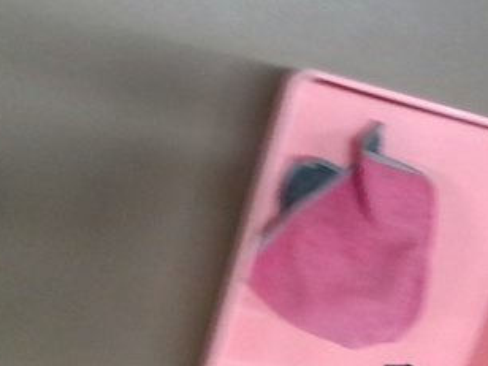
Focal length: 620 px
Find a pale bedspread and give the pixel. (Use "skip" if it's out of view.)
skip
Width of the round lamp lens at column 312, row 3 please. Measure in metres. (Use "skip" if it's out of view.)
skip
